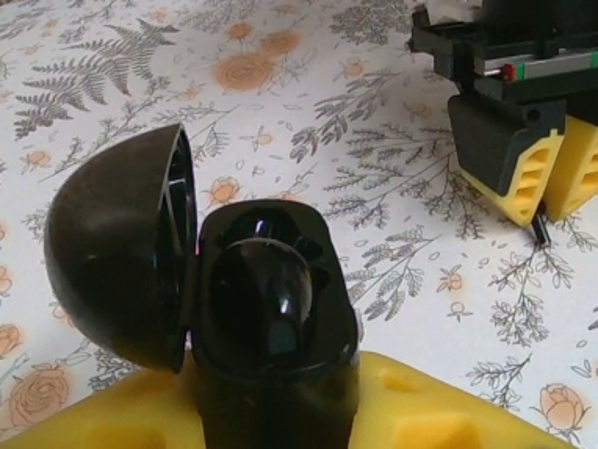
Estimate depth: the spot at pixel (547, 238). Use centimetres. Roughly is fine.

31 centimetres

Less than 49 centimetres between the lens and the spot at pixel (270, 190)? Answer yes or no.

yes

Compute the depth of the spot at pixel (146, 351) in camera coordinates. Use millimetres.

67 millimetres

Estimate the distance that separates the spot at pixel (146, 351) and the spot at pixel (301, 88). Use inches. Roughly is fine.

14 inches

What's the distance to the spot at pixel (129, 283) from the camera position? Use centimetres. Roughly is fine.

6 centimetres

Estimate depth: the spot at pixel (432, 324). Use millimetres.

285 millimetres

